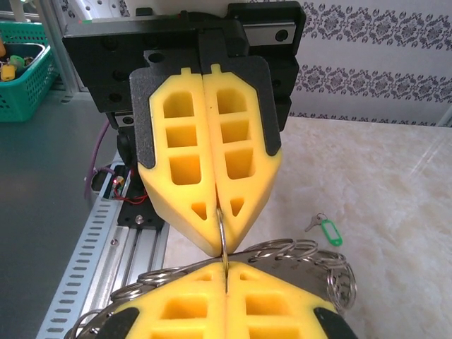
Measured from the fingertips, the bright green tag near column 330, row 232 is 15.8 inches away.
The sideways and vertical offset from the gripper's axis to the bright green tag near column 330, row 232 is 6.7 inches right and 8.3 inches down.
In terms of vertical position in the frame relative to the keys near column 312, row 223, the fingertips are further down.
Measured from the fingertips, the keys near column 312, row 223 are 15.7 inches away.
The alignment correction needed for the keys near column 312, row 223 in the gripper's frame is 5.7 inches right and 8.1 inches down.
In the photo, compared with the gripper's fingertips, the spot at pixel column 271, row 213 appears higher.
